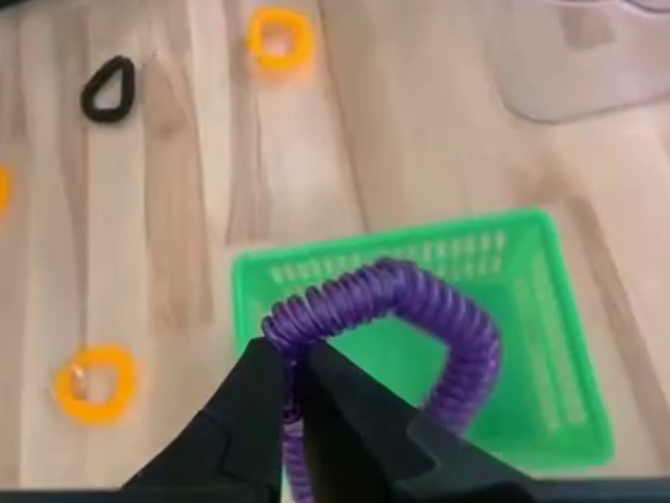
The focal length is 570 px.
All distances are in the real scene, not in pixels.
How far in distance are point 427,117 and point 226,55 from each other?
0.15 meters

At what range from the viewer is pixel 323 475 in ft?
0.28

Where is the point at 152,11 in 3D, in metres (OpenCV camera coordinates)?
(-0.144, -0.189, 0.441)

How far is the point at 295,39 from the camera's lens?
16.03 inches

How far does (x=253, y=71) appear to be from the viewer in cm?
40.4

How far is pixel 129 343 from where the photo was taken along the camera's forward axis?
34.0cm

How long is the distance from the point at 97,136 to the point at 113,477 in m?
0.24

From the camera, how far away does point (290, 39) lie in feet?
1.34

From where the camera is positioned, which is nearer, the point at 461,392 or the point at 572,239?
the point at 461,392

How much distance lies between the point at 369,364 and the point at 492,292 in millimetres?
76

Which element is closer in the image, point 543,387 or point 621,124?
point 543,387

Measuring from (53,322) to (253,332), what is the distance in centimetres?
15.7

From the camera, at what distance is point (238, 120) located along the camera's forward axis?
39.0 centimetres

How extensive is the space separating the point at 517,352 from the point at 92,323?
25.0 centimetres

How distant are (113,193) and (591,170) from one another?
0.30m

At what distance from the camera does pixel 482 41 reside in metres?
0.38

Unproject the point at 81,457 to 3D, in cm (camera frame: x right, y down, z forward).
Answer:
(-14.9, 12.2, 31.6)

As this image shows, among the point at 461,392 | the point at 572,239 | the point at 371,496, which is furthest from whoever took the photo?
the point at 572,239

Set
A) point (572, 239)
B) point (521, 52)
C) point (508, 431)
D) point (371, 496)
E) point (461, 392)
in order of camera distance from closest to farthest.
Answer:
point (371, 496) → point (461, 392) → point (508, 431) → point (572, 239) → point (521, 52)

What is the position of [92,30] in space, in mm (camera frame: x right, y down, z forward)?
(-196, -179, 445)

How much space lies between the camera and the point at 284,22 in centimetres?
41.3

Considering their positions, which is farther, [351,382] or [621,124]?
[621,124]

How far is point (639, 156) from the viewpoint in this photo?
0.34 m
